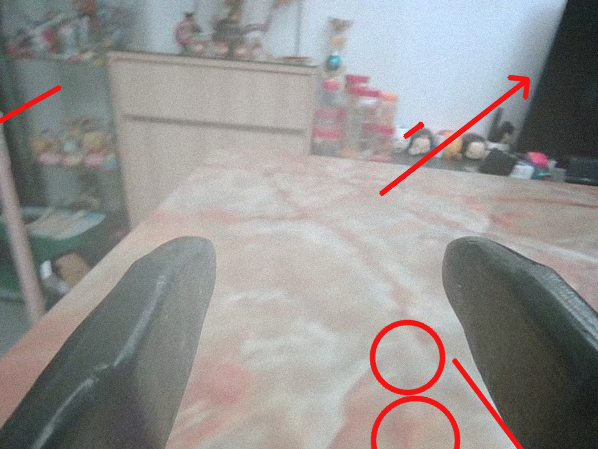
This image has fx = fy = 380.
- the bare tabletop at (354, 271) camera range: 395 mm
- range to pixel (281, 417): 237 mm
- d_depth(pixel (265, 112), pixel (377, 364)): 732 mm
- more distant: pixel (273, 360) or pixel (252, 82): Pixel (252, 82)
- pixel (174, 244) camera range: 90 mm
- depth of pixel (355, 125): 1292 mm
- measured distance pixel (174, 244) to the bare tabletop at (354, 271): 320 mm
